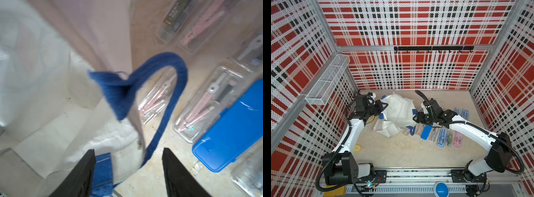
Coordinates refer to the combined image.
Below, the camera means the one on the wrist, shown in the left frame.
Please tell me the depth of the blue case at [246, 118] as seen from the camera. [centimeters]
=> 17.8 centimetres.
Left/right offset of the blue case at [246, 118] with respect to the end effector in centimeters?
=> Right by 18.6 centimetres.
